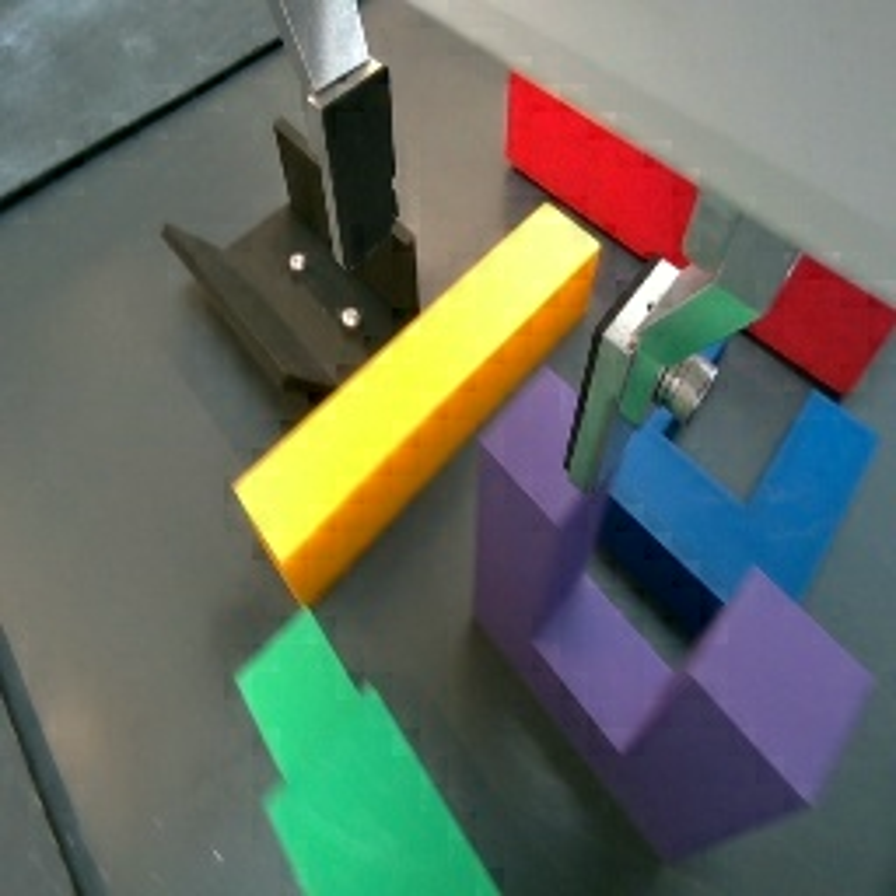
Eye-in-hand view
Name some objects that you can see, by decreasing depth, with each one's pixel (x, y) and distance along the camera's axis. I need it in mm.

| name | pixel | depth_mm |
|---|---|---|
| red rectangular block | [628, 194] | 314 |
| red rectangular block | [824, 323] | 267 |
| yellow rectangular block | [337, 481] | 227 |
| blue U-shaped block | [677, 530] | 220 |
| purple U-shaped block | [726, 743] | 129 |
| green block | [355, 810] | 117 |

